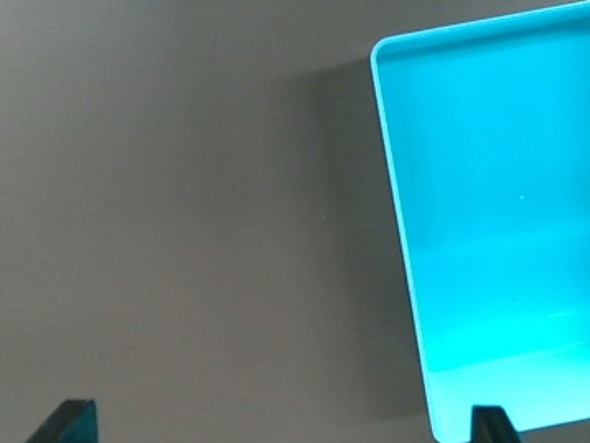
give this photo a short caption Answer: empty blue bin on a grey surface
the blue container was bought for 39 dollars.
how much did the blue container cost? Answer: 39 dollars
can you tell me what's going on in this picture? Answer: a bright blue, empty open container sits on a plain grey surface, with the dark tips of a gripper poking in at the bottom edge.
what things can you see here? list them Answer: a blue open container, a grey surface and two dark gripper tips.
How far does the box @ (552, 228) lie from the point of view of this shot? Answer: 54 cm.
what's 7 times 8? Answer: it's 56
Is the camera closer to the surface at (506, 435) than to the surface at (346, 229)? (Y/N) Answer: Y.
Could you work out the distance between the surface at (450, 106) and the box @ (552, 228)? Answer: 14 cm.
